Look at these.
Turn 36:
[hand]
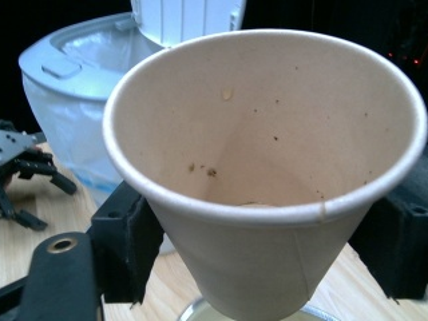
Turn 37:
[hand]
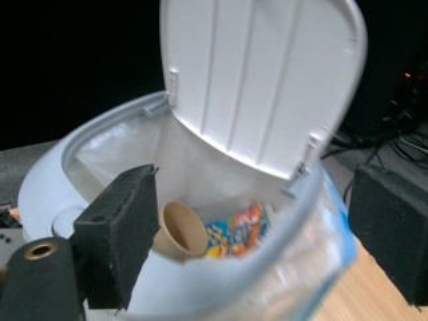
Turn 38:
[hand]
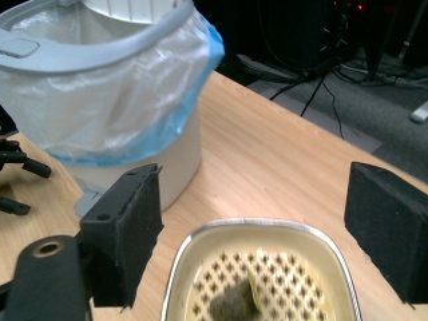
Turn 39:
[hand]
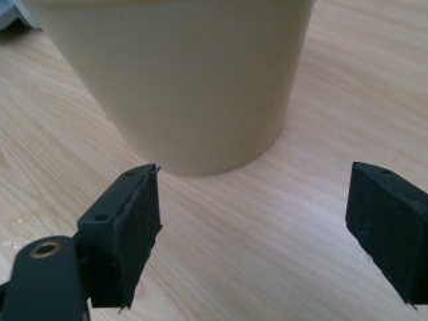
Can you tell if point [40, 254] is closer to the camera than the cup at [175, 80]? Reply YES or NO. YES
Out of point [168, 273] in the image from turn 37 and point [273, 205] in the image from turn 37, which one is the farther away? point [273, 205] in the image from turn 37
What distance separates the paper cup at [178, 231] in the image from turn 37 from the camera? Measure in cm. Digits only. 33.9
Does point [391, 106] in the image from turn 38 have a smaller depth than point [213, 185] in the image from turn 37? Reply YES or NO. NO
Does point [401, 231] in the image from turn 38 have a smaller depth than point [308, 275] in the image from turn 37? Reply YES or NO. YES
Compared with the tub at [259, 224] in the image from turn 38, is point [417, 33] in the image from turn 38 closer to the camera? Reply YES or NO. NO
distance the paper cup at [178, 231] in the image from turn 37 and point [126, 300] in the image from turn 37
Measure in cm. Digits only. 27.1
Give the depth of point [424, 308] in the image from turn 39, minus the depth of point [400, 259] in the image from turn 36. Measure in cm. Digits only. 7.5
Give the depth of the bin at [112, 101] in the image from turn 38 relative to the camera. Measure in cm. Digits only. 25.8
